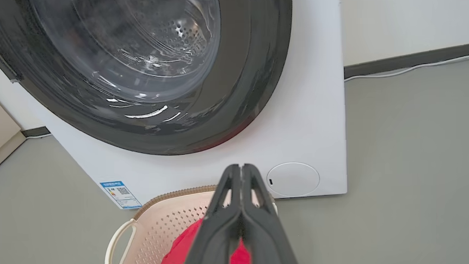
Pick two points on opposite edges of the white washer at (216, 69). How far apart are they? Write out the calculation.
True size ≈ 56.4 cm
Endpoints: (2, 69), (342, 69)
Apparent size = 342 - 2 = 340 px
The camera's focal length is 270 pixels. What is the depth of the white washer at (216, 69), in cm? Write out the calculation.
Depth = focal length × true size / apparent size = 270 × 56.4 / 340 = 44.8 cm
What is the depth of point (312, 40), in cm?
38.1
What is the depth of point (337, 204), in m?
0.589
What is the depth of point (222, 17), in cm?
35.4
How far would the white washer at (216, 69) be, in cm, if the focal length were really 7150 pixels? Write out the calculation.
Depth = focal length × true size / apparent size = 7150 × 56.4 / 340 = 1186.1 cm
